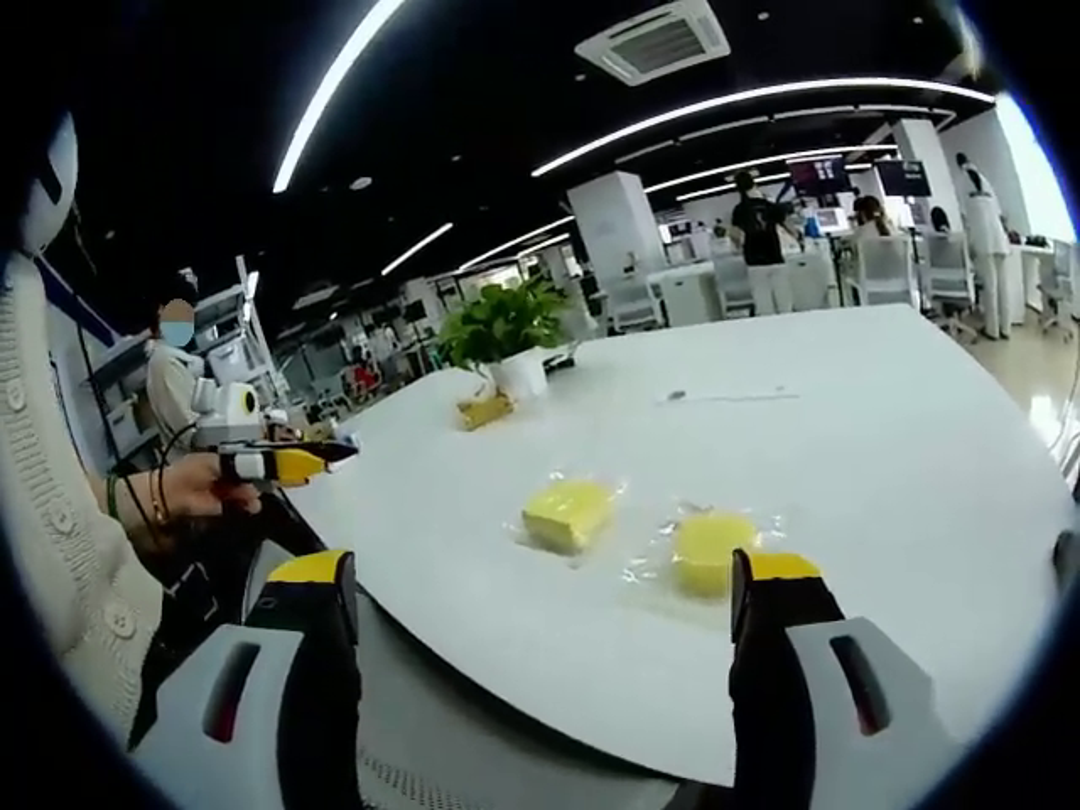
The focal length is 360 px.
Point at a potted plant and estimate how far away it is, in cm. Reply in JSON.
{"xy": [493, 336], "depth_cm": 91.6}
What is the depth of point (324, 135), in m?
1.858
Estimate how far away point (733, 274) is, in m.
2.877
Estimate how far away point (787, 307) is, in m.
2.387
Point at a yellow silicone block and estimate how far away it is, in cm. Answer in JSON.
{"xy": [564, 515], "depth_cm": 39.0}
